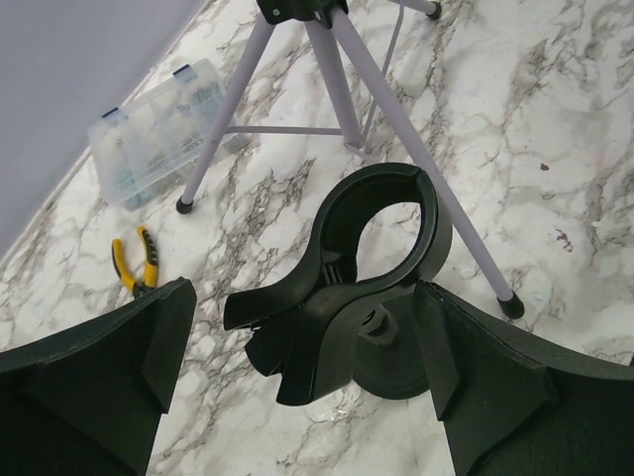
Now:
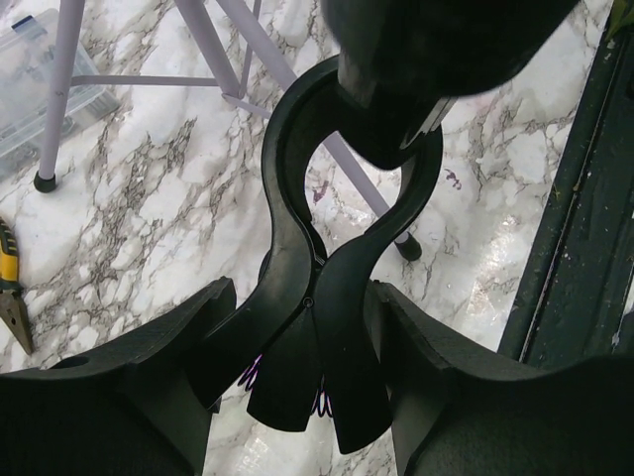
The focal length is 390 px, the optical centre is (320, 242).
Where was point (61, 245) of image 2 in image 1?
[192, 261]
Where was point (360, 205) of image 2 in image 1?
[464, 257]
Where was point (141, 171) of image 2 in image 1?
[263, 202]
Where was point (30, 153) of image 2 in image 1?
[174, 178]
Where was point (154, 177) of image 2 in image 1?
[273, 209]
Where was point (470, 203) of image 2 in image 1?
[581, 267]
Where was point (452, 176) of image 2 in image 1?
[563, 237]
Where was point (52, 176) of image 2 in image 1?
[191, 201]
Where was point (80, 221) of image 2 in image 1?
[208, 242]
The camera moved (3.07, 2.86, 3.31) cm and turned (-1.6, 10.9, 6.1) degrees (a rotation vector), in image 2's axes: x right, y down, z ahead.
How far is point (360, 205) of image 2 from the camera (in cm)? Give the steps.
Match in image 1: (464, 257)
Lens distortion: small
Without the rotation = (464, 257) rotated by (1.6, -10.9, -6.1) degrees = (385, 235)
Shift in y = 235 - 205 = 30 px
Pixels from centre = 235 - 242 = -7 px
Depth = (focal length * move down - pixels from centre * move ahead) / shift = (390 * 2.86 - (-7) * 3.31) / 30 = (1115.4 - (-23.17)) / 30 = 1138.57 / 30 = 38.0 cm
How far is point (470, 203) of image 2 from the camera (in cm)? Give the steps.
Match in image 1: (581, 267)
Lens distortion: small
Without the rotation = (581, 267) rotated by (1.6, -10.9, -6.1) degrees = (485, 233)
Shift in y = 233 - 203 = 30 px
Pixels from centre = 233 - 242 = -9 px
Depth = (focal length * move down - pixels from centre * move ahead) / shift = (390 * 2.86 - (-9) * 3.31) / 30 = (1115.4 - (-29.79)) / 30 = 1145.19 / 30 = 38.2 cm
